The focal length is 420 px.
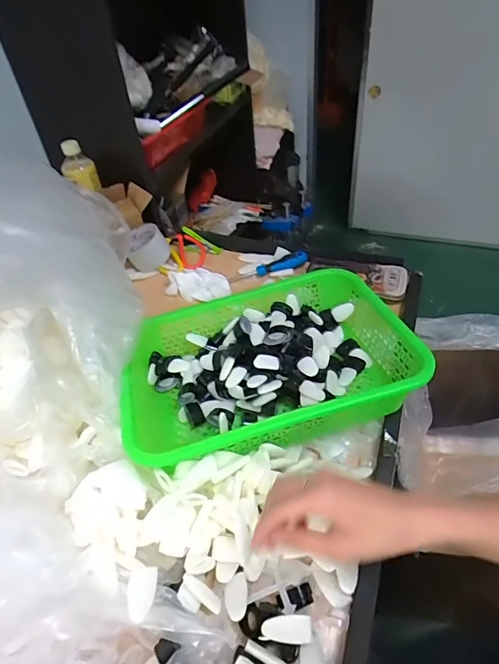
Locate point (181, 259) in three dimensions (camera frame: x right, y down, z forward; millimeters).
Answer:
(-144, -153, 888)

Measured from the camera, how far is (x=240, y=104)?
54.03 inches

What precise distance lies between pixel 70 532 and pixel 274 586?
20.4cm

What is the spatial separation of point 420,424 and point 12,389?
533mm

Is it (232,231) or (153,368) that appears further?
(232,231)

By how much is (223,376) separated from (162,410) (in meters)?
0.10

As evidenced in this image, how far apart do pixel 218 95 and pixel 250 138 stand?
22.9 cm

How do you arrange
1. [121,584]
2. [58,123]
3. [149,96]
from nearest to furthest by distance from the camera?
1. [121,584]
2. [58,123]
3. [149,96]

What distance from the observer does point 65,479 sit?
1.484 ft

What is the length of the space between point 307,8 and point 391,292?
1.95 metres

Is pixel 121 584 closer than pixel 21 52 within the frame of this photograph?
Yes

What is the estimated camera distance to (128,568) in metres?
0.40

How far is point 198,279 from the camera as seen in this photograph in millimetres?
800

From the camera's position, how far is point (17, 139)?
94.8 centimetres

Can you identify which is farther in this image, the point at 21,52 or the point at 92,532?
the point at 21,52

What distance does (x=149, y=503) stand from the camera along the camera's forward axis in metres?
0.43

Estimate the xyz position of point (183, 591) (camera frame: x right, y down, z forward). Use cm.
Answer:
(-6.1, 24.1, 39.1)

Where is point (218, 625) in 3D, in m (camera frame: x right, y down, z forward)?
(-0.028, 0.271, 0.389)

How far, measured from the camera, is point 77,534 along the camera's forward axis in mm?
409

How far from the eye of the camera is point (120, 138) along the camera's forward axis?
92.1 centimetres

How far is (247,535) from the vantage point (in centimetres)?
41.7

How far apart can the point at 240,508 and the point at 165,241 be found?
609 millimetres

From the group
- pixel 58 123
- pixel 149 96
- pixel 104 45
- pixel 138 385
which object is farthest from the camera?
pixel 149 96
